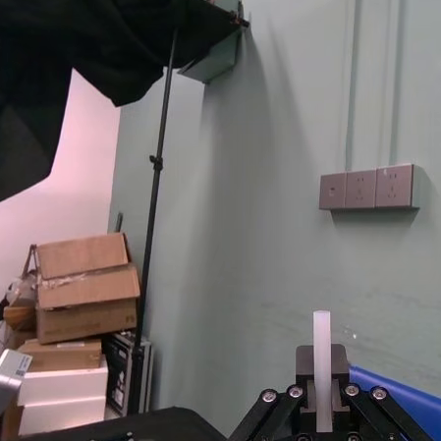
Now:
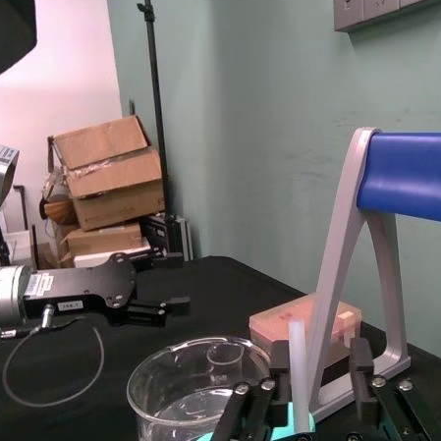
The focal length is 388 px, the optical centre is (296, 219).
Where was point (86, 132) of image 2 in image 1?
[71, 244]
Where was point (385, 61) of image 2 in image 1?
[360, 243]
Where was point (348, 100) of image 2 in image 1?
[325, 268]
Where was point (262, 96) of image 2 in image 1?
[248, 244]
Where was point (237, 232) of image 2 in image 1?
[202, 367]
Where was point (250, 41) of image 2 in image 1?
[244, 194]
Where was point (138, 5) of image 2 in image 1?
[151, 157]
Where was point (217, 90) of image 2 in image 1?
[206, 227]
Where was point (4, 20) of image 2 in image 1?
[27, 153]
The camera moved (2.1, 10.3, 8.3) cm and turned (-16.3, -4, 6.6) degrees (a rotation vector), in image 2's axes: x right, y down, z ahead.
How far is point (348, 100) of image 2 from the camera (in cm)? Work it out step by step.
Match in image 1: (325, 268)
Lens distortion: small
With the camera's turn undone = (325, 268) rotated by (16.3, 4, -6.6) degrees = (352, 152)
Parallax in y = 152 - 100 = 52 px
Pixels from centre = 152 - 219 = -67 px
Depth = (focal length * move down - pixels from centre * move ahead) / parallax = (388 * 10.3 - (-67) * 8.3) / 52 = (3996.4 - (-556.1)) / 52 = 4552.5 / 52 = 87.5 cm
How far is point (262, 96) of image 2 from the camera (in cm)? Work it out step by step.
Match in image 1: (248, 244)
Lens distortion: small
With the camera's turn undone = (248, 244) rotated by (16.3, 4, -6.6) degrees = (271, 137)
Parallax in y = 137 - 96 = 41 px
Pixels from centre = 137 - 219 = -82 px
Depth = (focal length * move down - pixels from centre * move ahead) / parallax = (388 * 10.3 - (-82) * 8.3) / 41 = (3996.4 - (-680.6)) / 41 = 4677 / 41 = 114.1 cm
